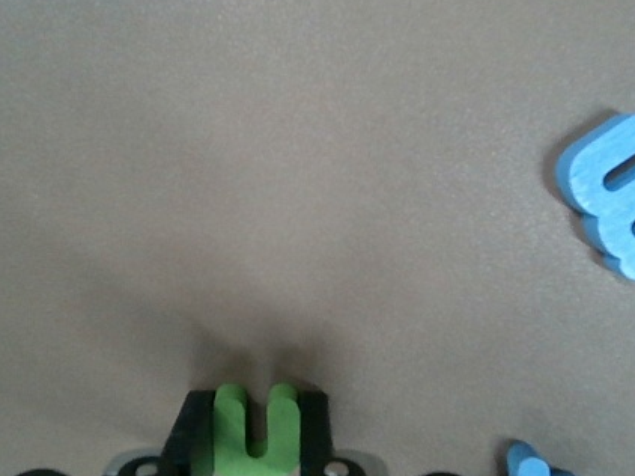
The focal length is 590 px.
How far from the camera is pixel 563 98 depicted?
14.1 cm

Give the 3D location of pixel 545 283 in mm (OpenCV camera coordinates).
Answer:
(58, 12, 151)

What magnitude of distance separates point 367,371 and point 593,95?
3.46 inches

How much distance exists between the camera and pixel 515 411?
6.21 inches

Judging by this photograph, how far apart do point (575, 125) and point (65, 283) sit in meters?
0.133

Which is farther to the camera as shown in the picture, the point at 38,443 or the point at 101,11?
the point at 38,443

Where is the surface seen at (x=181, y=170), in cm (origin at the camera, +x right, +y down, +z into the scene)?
(-3.4, -1.6, 14.2)

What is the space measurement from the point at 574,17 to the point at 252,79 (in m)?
0.077

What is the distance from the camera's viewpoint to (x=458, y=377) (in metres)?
0.155

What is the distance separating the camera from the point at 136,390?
153 mm

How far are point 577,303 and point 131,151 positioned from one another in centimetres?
11.9

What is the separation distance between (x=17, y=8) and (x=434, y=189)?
0.356 feet

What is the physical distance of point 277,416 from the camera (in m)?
0.145

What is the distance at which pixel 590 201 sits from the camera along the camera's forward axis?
0.141 meters

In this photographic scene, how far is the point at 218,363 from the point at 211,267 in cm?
2.6

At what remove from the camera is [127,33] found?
0.135 meters

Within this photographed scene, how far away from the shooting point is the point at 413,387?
0.155 meters

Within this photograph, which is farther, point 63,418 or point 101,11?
point 63,418

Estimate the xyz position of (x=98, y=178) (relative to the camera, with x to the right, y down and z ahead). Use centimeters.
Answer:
(-5.4, -1.5, 14.1)

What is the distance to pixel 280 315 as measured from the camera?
150mm
